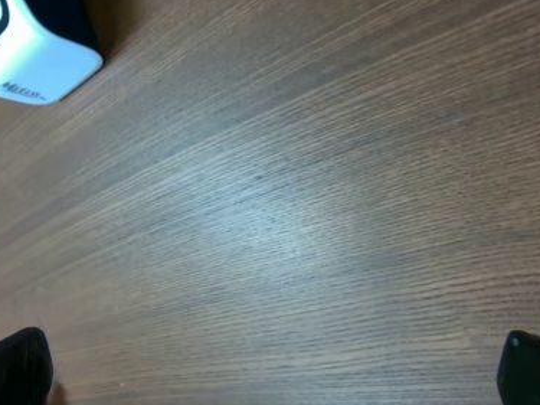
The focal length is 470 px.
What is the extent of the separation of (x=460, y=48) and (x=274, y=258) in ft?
0.488

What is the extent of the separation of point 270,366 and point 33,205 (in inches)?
10.28

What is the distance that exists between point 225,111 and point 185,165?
48mm

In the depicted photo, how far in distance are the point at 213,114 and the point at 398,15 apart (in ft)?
0.406

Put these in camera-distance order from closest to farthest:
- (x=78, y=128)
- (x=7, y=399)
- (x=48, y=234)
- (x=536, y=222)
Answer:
(x=7, y=399) → (x=536, y=222) → (x=78, y=128) → (x=48, y=234)

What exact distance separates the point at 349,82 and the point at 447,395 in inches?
6.33

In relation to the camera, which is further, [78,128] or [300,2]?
[78,128]

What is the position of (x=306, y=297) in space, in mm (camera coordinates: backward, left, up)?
(-266, -20, -53)

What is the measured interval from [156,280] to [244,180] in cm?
10.8

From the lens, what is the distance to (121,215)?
0.347m

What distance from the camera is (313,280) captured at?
0.860ft

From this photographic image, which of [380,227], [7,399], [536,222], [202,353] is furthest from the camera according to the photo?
[202,353]

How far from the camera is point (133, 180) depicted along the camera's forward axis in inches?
13.22

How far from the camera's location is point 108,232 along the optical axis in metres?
0.358

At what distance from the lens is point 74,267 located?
38.7 centimetres

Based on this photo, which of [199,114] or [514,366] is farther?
[199,114]

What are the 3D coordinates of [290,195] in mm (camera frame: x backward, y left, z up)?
(-264, -11, 4)

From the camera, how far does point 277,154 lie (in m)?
0.266

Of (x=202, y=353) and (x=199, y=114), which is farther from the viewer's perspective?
(x=202, y=353)

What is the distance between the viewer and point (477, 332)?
0.710 feet

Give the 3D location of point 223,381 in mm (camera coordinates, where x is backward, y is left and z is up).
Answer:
(-308, 30, -115)

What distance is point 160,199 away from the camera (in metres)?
0.323

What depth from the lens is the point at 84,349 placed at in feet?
1.284
